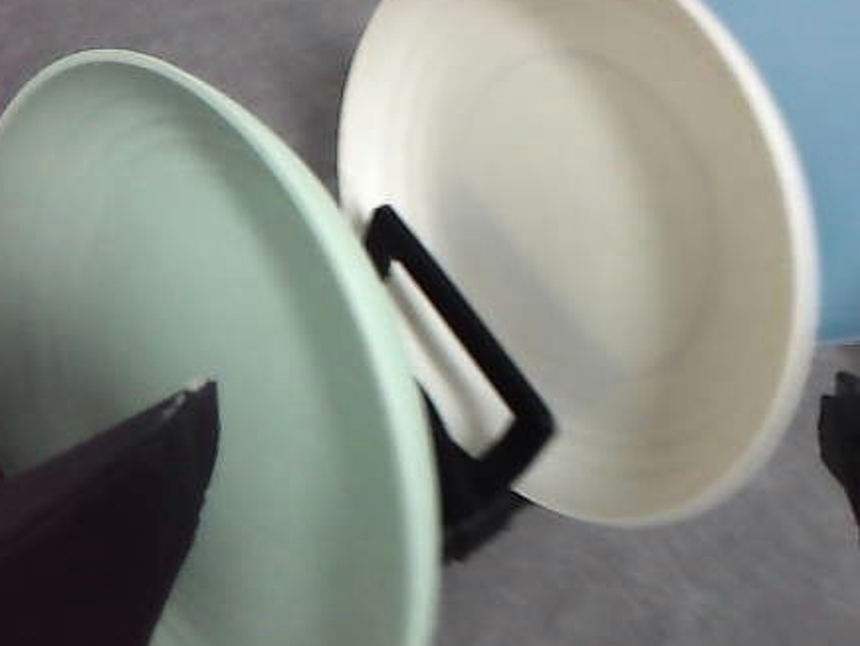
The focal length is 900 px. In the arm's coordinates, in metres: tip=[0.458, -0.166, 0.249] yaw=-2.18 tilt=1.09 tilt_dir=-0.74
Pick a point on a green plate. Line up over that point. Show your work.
Green plate: at (157, 248)
Spot straight below the gripper: (440, 587)
Gap right in the picture ~ -0.086 m
Gap up in the picture ~ 0.102 m
Picture right, in the arm's axes = (cos(yaw), sin(yaw)) = (cos(-2.18), sin(-2.18)) = (-0.572, -0.820)
Picture up, in the arm's axes = (-sin(yaw), cos(yaw)) = (0.820, -0.572)
Move = gap right * picture right + gap up * picture up = -0.086 * (-0.572, -0.820) + 0.102 * (0.820, -0.572) = (0.133, 0.012) m
Target = tip + move = (0.458, -0.166) + (0.133, 0.012) = (0.591, -0.154) m
Length of the move = sqrt(0.133**2 + 0.012**2) = 0.134 m
Lined up before moving (within 0.02 m)? 0.134 >= 0.02, so no
